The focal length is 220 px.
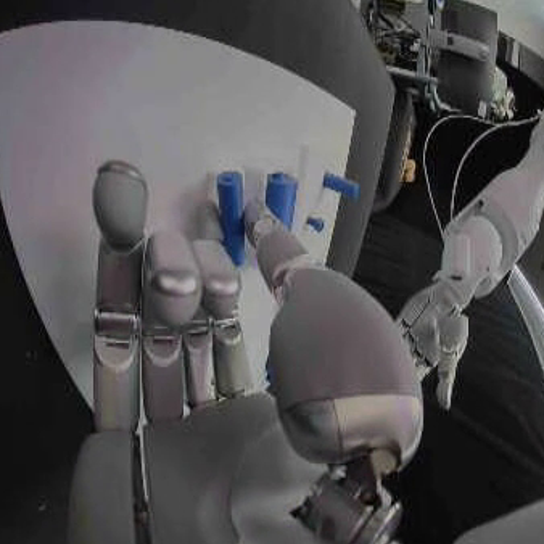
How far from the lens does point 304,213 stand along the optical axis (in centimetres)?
24.9

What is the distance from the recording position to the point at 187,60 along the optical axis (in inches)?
3.53

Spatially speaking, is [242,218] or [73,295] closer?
[73,295]

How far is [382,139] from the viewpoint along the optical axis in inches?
20.77

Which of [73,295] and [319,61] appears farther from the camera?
[319,61]

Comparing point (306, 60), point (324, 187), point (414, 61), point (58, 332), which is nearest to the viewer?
point (58, 332)

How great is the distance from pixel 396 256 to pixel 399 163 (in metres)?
0.88

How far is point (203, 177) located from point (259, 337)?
0.612 feet

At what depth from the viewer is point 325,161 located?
25.6 cm

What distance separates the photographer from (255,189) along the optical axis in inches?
6.61

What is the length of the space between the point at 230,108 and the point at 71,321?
140 mm

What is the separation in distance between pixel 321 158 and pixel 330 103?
5.6 centimetres

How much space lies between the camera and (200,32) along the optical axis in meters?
0.09

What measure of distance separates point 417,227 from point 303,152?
319.1 centimetres

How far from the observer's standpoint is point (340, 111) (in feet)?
0.82

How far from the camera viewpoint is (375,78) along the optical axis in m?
0.34

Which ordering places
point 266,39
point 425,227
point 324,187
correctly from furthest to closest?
point 425,227
point 324,187
point 266,39

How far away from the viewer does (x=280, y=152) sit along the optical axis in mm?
179

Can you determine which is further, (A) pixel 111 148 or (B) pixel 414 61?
(B) pixel 414 61

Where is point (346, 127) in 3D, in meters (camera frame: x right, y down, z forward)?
(0.114, -0.170, 0.287)

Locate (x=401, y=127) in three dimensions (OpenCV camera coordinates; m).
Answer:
(0.833, -0.718, 1.130)

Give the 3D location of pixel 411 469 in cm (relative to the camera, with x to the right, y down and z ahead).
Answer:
(57.8, 63.1, 64.3)

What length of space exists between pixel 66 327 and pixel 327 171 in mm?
291
